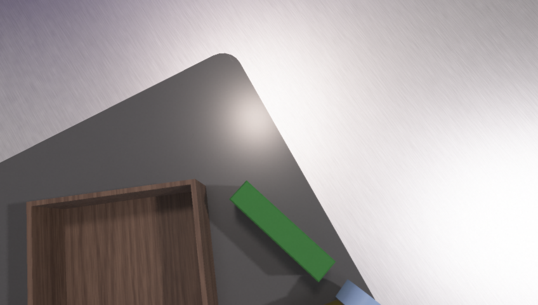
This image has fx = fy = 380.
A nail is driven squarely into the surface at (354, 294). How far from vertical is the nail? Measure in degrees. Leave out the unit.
42
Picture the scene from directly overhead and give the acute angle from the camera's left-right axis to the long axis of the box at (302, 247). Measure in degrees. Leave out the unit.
42
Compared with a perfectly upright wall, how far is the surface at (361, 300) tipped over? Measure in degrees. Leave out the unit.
70
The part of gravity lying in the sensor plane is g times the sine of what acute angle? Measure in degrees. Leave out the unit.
11
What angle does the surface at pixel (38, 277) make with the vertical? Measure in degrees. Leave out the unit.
0
